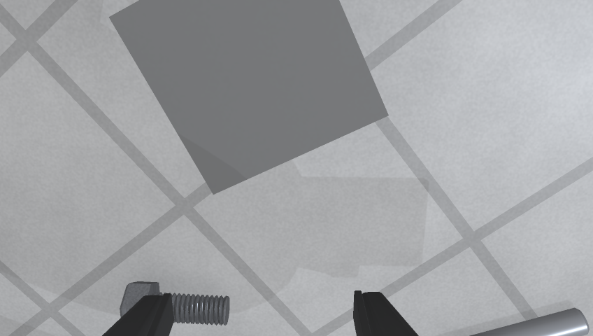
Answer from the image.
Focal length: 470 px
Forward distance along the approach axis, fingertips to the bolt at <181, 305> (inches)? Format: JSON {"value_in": 0.3}
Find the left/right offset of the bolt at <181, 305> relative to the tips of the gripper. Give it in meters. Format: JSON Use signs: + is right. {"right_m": -0.022}
